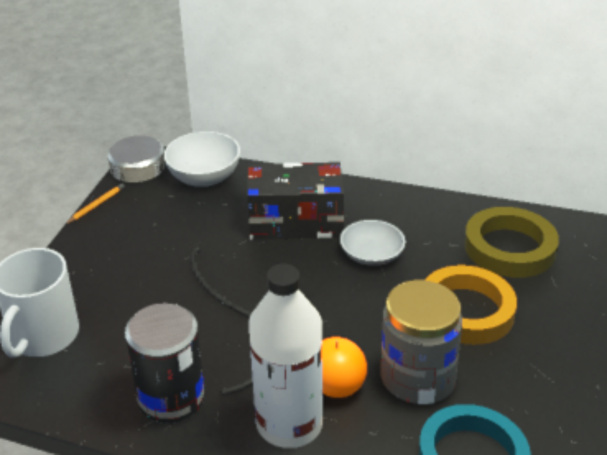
**i need the depth for the bowl at 372,242
I need it in inches. Roughly is fine.**
46

**Tell me the distance from the viewpoint to the point at 114,319. I need it in inches. Roughly is fine.**
42

**Can you tell how far the box at 295,201 is from the camera (inches)? Roughly is fine.**
45

**Measure the straight-line distance from the box at 295,201 to the bowl at 372,242. I need it in inches. Roughly is fine.**
5

**Which is nearer in depth, the point at 334,232 or the point at 444,381?**
point at 444,381

**In terms of depth, which comes first from the camera: the point at 160,324 or the point at 458,273?**
point at 160,324

**What's the spatial distance between the point at 114,319 and the point at 160,324 (inches)? Roughly is fine.**
7

